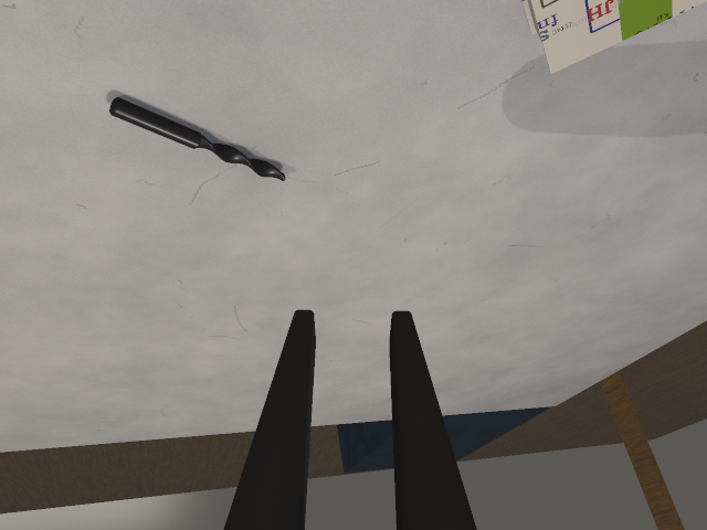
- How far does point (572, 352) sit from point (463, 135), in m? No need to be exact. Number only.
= 0.33
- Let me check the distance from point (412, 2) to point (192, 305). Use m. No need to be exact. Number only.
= 0.20
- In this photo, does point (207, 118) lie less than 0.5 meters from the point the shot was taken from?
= Yes
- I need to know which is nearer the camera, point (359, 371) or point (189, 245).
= point (189, 245)
